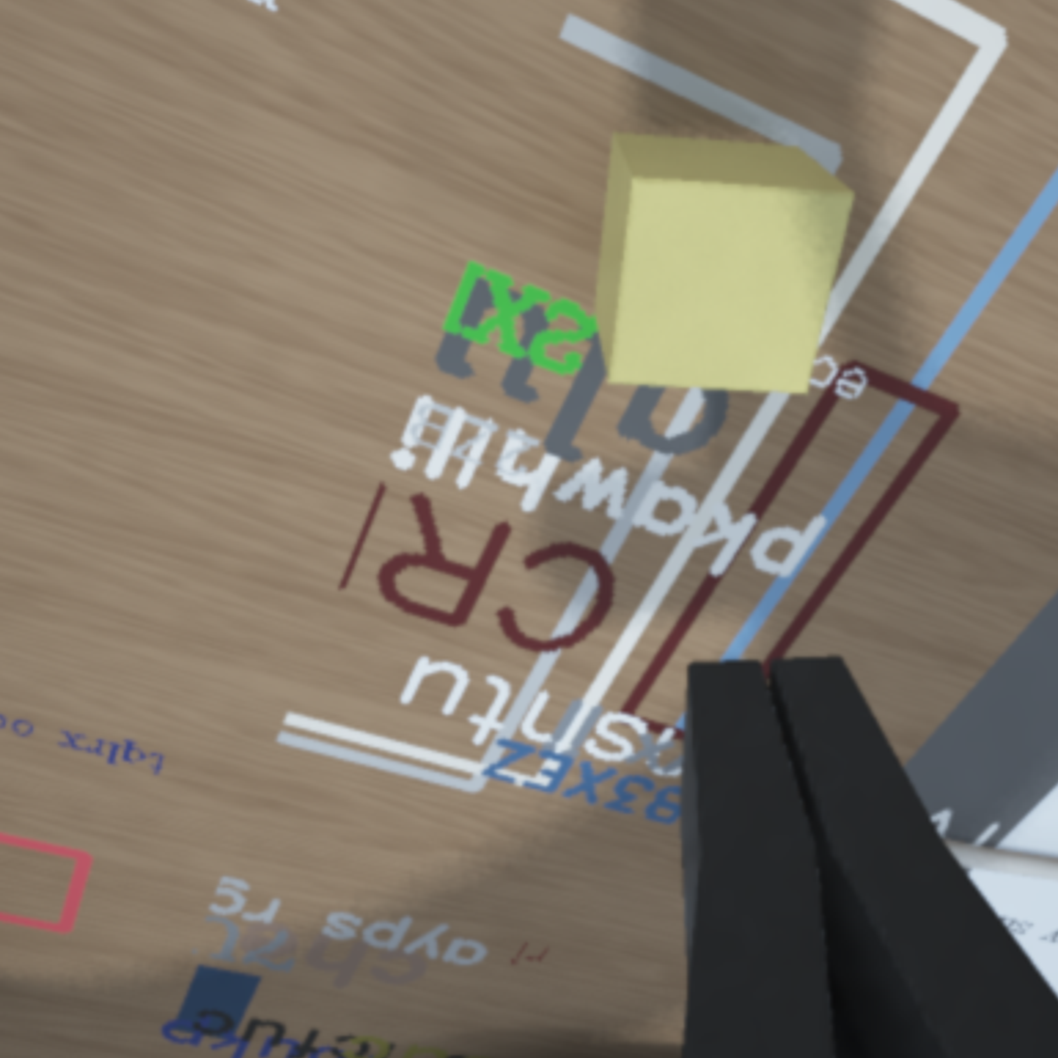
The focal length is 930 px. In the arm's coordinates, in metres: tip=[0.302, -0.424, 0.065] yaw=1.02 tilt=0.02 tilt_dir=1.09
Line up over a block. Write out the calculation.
Block: pixel (715, 262)
Where the gripper would land: (639, 340)
Offset right in the image ≈ 0.008 m
Offset up in the image ≈ 0.026 m
Image right, in the arm's axes = (cos(yaw), sin(yaw)) = (cos(1.02), sin(1.02)) = (0.523, 0.852)
Image up, in the arm's axes = (-sin(yaw), cos(yaw)) = (-0.852, 0.523)
Move = offset right × image right + offset up × image up = 0.008 × (0.523, 0.852) + 0.026 × (-0.852, 0.523) = (-0.018, 0.020) m
Target = tip + move = (0.302, -0.424) + (-0.018, 0.020) = (0.284, -0.404) m
Distance to move = √((-0.018)² + 0.020²) = 0.027 m
Lined up to begin with (within 0.02 m)? 0.027 ≥ 0.02, so no
